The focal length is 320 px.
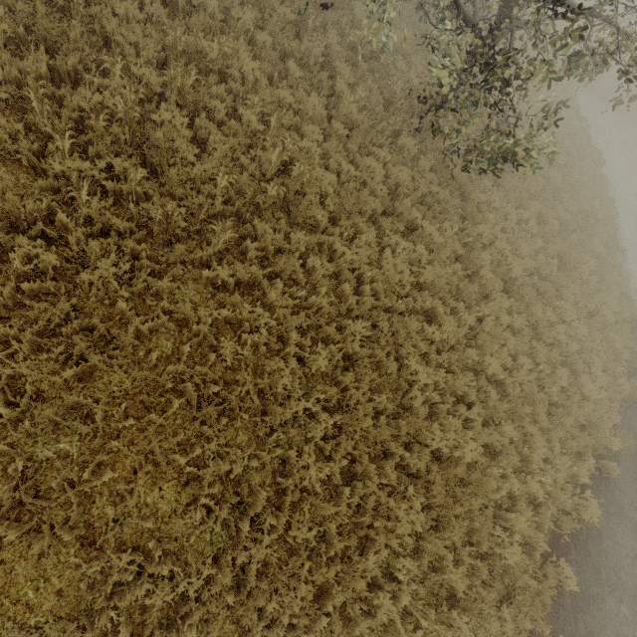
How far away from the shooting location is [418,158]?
998 centimetres

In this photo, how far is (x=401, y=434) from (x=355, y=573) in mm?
2217

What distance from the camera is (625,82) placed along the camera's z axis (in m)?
4.85

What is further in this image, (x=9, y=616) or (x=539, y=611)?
(x=539, y=611)

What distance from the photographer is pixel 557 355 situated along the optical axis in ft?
29.5

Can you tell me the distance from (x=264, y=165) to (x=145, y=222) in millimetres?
2557

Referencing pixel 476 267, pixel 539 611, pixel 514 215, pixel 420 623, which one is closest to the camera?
pixel 420 623

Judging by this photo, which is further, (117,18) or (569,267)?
(569,267)

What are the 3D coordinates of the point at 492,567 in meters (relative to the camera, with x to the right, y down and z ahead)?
(3.13, 4.49, 5.74)

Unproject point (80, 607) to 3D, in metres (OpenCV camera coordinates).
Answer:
(-2.48, 3.01, 3.31)

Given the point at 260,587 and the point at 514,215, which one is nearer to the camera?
the point at 260,587

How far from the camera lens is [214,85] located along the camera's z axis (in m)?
6.47

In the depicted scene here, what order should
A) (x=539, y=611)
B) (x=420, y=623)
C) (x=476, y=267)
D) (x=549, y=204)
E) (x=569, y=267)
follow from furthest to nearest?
(x=549, y=204)
(x=569, y=267)
(x=476, y=267)
(x=539, y=611)
(x=420, y=623)

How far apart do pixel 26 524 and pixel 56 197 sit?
13.1 feet

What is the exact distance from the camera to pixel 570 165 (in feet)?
55.3

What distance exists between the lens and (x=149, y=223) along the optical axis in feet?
15.8

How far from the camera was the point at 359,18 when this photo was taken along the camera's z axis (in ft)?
33.8

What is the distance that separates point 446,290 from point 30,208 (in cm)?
761

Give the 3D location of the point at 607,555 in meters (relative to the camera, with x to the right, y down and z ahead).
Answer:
(7.21, 5.92, 7.94)

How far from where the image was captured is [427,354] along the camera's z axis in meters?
7.09

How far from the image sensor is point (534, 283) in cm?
1059

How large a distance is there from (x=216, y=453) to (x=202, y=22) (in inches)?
314
